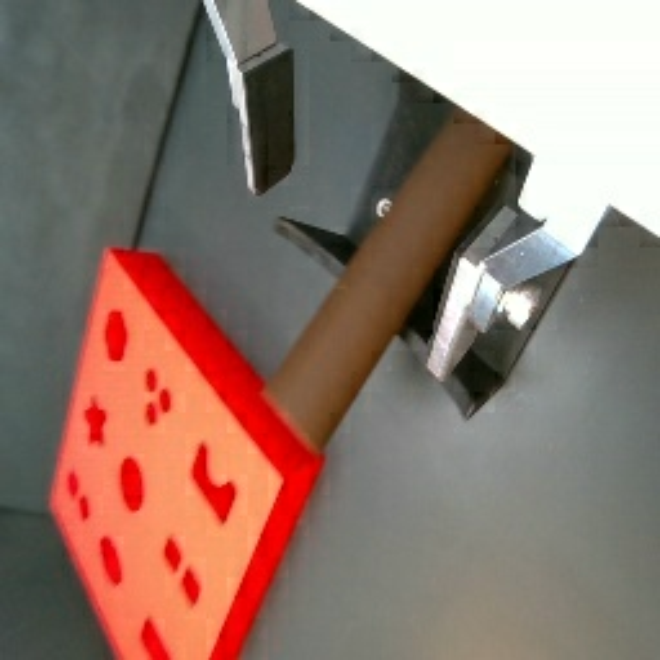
(1) How far back from the lens is the surface at [50, 442]? Answer in centimeters.
Solution: I'd estimate 46.4 cm.
(2) Could you check which is nearer to the camera, the surface at [475, 199] or the surface at [125, 174]?
Solution: The surface at [475, 199] is nearer.
(3) How far back from the lens is the surface at [106, 511]? Answer in centimeters.
Solution: Approximately 36.0 cm.
(4) the depth at the surface at [161, 522]? Answer in centimeters.
Solution: Around 31.5 cm.
(5) How far is the surface at [349, 256] from where the picture was taken? Answer in centimeters.
Solution: Estimated at 23.2 cm.
(6) Tell me the distance from the viewpoint to the surface at [620, 313]. Answer in centimeters.
Solution: I'd say 19.3 cm.
(7) How far is it from the surface at [106, 511] over to the surface at [161, 522]? Answer in centimeters.
Solution: 8.1 cm or so.
